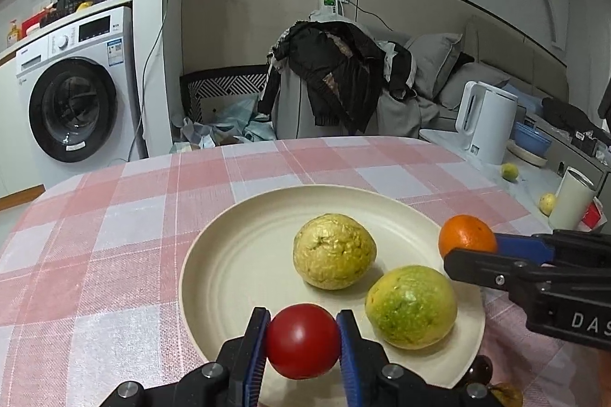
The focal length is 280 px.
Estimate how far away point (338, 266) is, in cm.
16.5
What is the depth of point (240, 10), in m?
1.229
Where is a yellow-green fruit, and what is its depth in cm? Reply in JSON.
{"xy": [410, 306], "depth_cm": 13.2}
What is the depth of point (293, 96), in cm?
101.5
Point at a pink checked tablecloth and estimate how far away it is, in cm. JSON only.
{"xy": [93, 286], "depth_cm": 18.3}
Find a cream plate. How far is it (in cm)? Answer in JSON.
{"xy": [228, 277], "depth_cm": 19.3}
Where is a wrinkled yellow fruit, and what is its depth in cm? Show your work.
Location: (334, 251)
Edge pixels: (303, 280), (360, 223)
Size in the image = √((360 - 303)² + (280 - 223)²) = 81 px
Actual size ≈ 5.0 cm
Depth = focal length · actual size / size in the image = 280 · 5.0 / 81 = 17.3 cm
